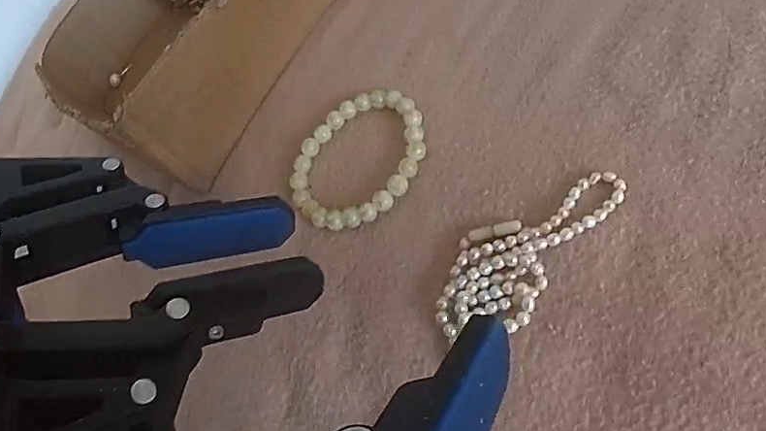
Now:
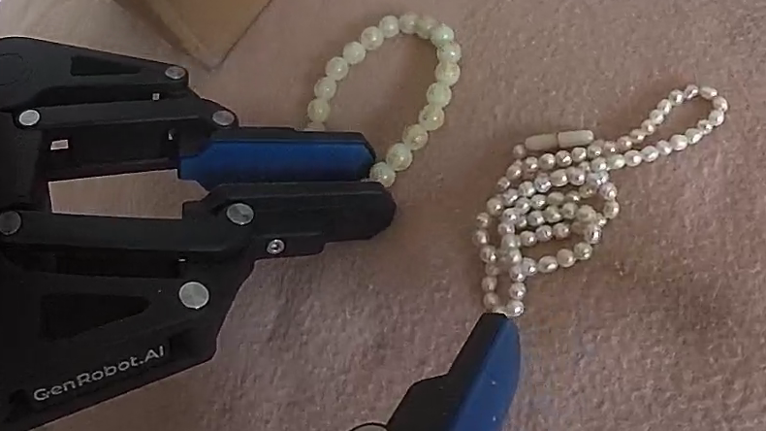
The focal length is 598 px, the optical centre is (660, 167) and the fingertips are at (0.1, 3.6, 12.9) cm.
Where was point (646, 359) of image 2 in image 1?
[582, 398]
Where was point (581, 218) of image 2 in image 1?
[518, 292]
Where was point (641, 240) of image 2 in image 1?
[567, 304]
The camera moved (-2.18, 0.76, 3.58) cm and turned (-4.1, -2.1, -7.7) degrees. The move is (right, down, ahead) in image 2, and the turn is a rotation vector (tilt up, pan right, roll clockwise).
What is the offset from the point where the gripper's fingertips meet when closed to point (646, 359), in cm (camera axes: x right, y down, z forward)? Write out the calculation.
In image 1: (582, 398)
Lens distortion: too large to triangulate
Depth ~ 13.6 cm
Right of the camera = (x - centre x) * depth / focal length = (646 - 660) * 13.6 / 598 = -0.3 cm
Down from the camera = (y - centre y) * depth / focal length = (359 - 167) * 13.6 / 598 = 4.4 cm
Offset = (right, down, depth) - fingertips = (-0.3, 4.4, 13.6) - (0.1, 3.6, 12.9) = (-0.4, 0.8, 0.7) cm
Between the fingers? maybe
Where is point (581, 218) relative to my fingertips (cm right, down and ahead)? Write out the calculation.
In image 1: (518, 292)
Lens distortion: too large to triangulate
Depth ~ 14.8 cm
Right of the camera = (x - centre x) * depth / focal length = (581 - 660) * 14.8 / 598 = -2.0 cm
Down from the camera = (y - centre y) * depth / focal length = (218 - 167) * 14.8 / 598 = 1.3 cm
Offset = (right, down, depth) - fingertips = (-2.0, 1.3, 14.8) - (0.1, 3.6, 12.9) = (-2.1, -2.3, 1.9) cm
Between the fingers? no
